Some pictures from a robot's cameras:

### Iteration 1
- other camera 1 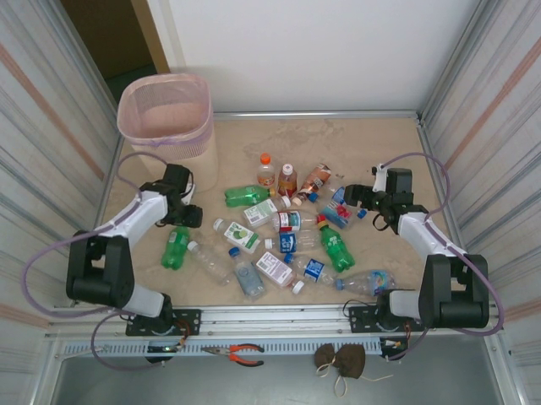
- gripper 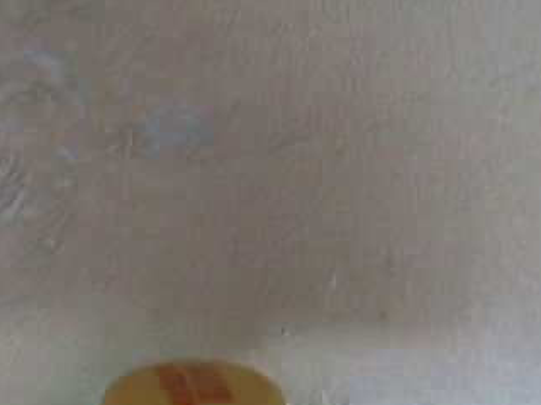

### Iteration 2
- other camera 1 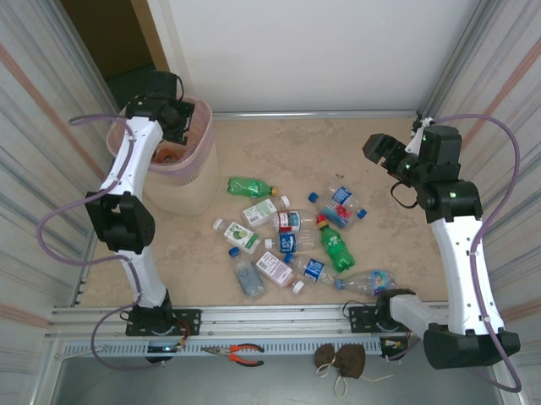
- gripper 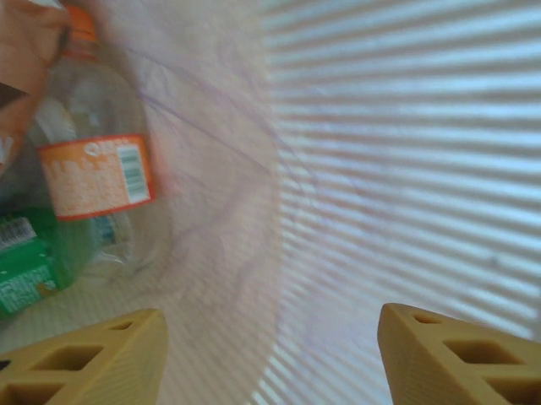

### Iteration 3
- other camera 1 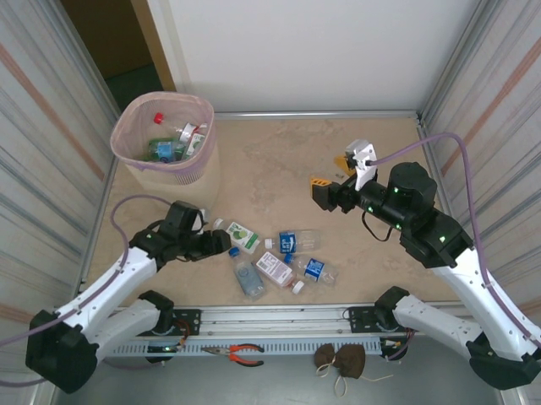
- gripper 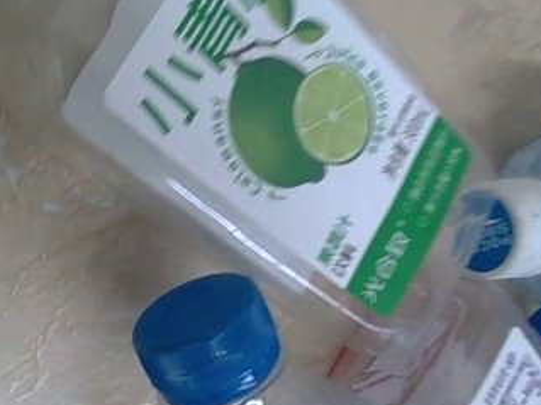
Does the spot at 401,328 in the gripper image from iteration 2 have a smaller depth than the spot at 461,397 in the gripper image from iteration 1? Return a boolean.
true
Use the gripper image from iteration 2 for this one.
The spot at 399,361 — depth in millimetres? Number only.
83
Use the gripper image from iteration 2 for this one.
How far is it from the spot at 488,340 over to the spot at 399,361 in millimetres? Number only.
22
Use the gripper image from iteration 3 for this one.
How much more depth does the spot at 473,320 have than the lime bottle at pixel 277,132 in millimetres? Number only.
52
